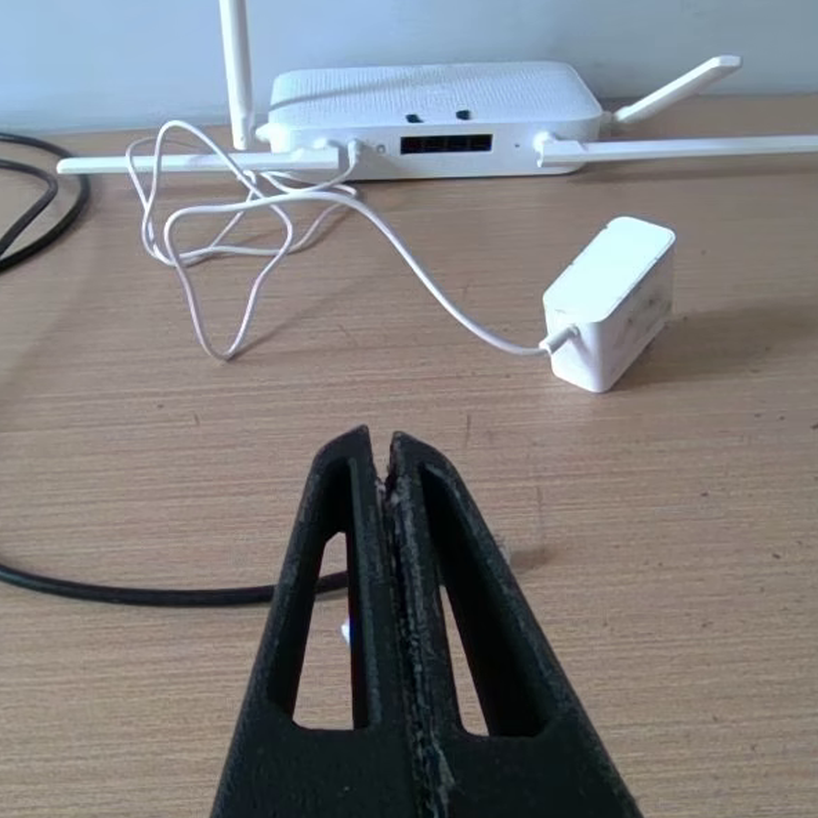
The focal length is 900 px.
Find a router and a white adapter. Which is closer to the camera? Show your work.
Router: pixel (430, 107), depth: about 57.4 cm
White adapter: pixel (611, 304), depth: about 35.2 cm
Comparison: 35.2 < 57.4
Closer to the camera: white adapter
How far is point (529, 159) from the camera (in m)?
0.56
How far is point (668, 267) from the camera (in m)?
0.37
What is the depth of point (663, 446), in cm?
35.3
